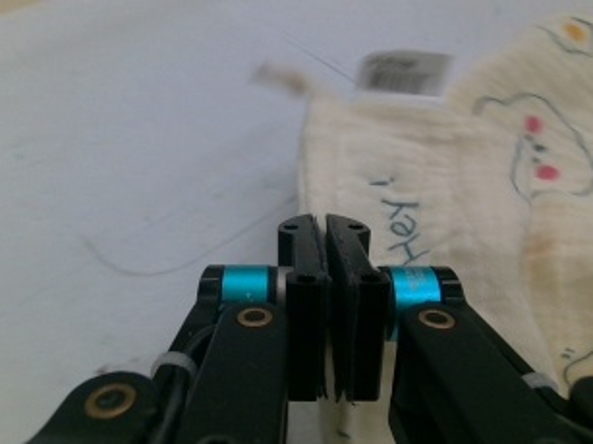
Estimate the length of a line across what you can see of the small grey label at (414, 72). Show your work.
Real span ≈ 4.2 cm
Edges: (360, 69), (445, 74)
Span in the image = √((445 − 360)² + (74 − 69)²) = 85 px
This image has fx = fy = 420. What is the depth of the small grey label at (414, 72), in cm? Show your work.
Depth = focal length × real span / span in the image = 420 × 4.2 / 85 = 20.8 cm
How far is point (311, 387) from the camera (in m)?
0.081
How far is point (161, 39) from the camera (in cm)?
23.4
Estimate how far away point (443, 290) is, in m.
0.082
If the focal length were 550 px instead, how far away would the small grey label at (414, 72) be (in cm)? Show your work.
Depth = focal length × real span / span in the image = 550 × 4.2 / 85 = 27.2 cm
